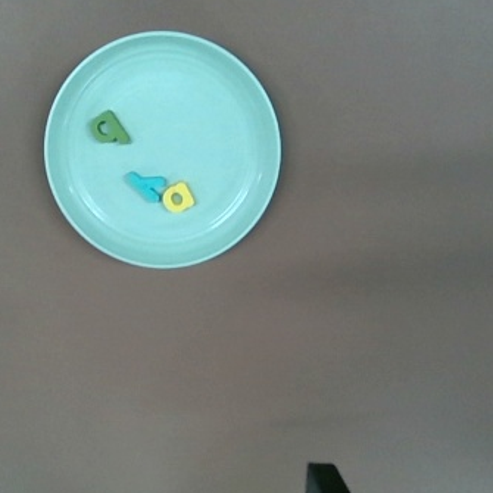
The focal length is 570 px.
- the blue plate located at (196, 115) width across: 19.7 cm
